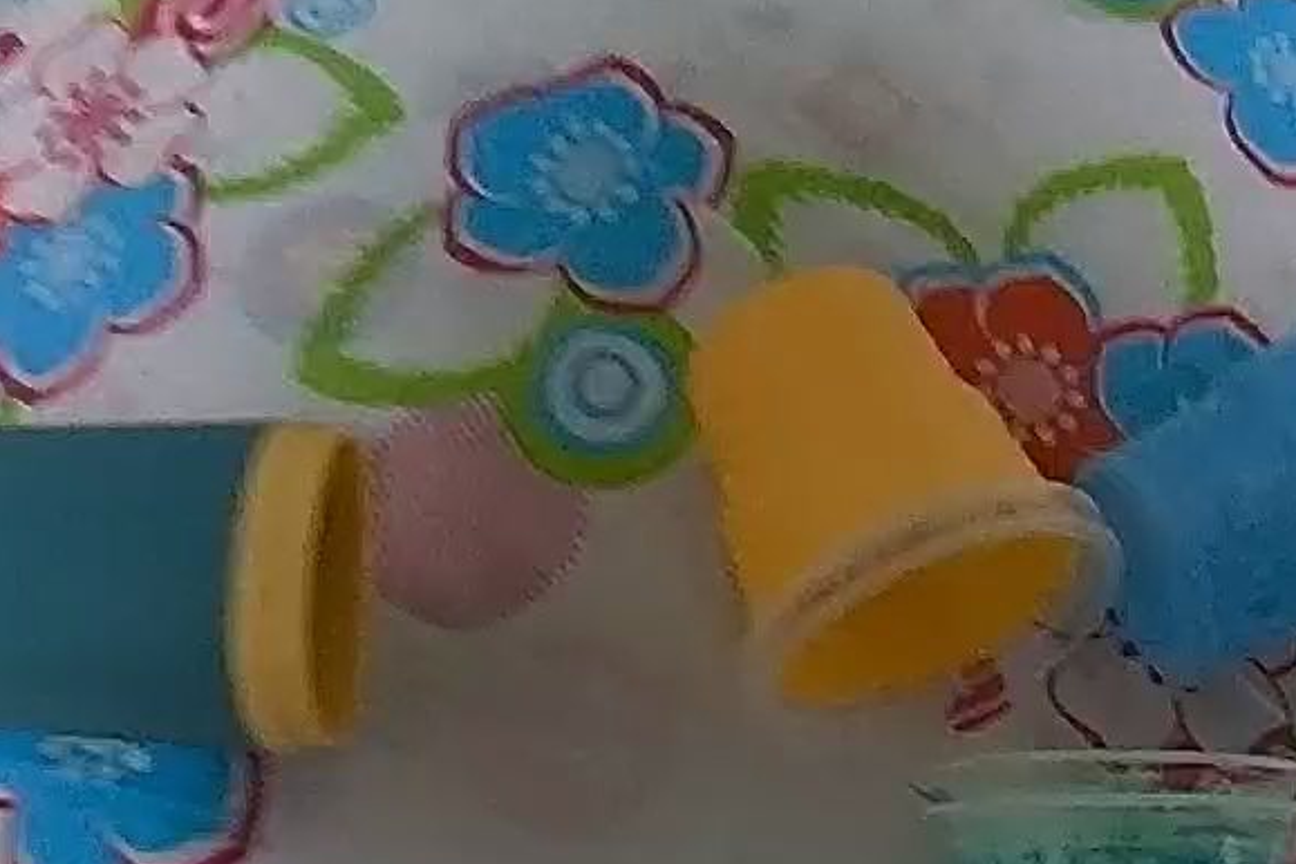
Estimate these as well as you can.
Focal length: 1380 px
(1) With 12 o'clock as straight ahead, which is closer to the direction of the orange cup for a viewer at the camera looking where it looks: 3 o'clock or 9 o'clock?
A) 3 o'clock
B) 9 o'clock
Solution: A)
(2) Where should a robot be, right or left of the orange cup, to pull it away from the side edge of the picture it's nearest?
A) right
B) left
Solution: B)
